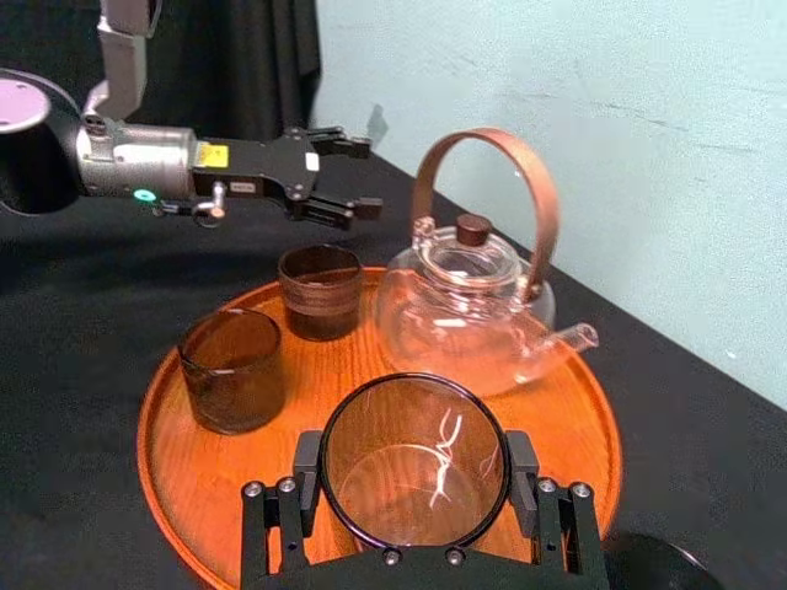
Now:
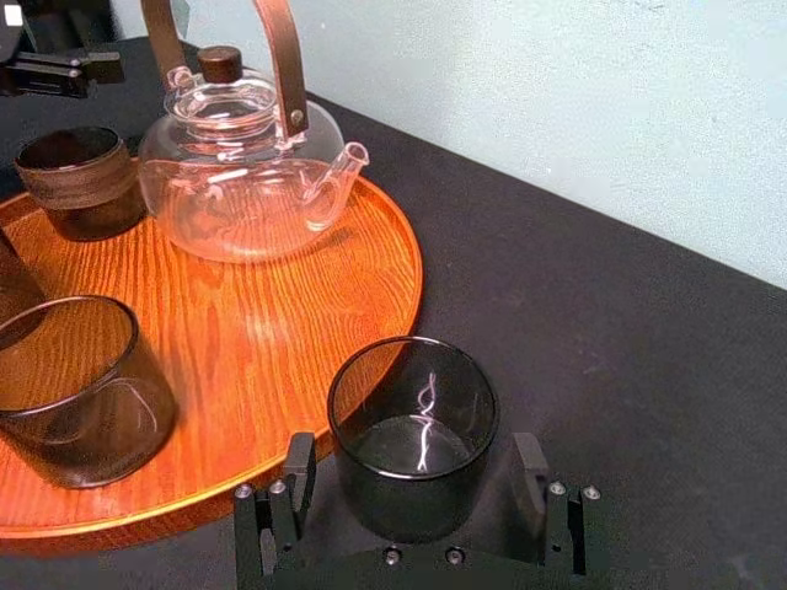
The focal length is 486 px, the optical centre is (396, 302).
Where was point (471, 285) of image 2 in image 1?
[660, 469]
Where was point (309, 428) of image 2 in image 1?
hidden
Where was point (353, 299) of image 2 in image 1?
[546, 456]
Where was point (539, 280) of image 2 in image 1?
[732, 481]
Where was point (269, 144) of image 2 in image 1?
[501, 304]
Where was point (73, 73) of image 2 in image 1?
[348, 213]
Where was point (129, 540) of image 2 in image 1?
out of view
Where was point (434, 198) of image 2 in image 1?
[617, 363]
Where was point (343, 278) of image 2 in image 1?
[535, 431]
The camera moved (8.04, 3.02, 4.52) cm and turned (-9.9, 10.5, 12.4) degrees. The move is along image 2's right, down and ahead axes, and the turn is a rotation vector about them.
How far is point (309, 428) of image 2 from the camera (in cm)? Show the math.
Match in image 1: hidden, so can't triangulate
Depth by eye: about 23.9 cm
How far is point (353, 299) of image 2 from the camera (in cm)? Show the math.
Match in image 1: (546, 456)
Lens distortion: small
Corrected for the turn = (546, 456) rotated by (9.9, -10.5, -12.4) degrees = (468, 340)
Shift in x = 468 - 353 = 115 px
Pixels from centre = 468 - 396 = 72 px
Depth = (focal length * move right - pixels from centre * move ahead) / shift = (486 * 8.04 - 72 * 4.52) / 115 = (3907.44 - 325.44) / 115 = 3582 / 115 = 31.1 cm
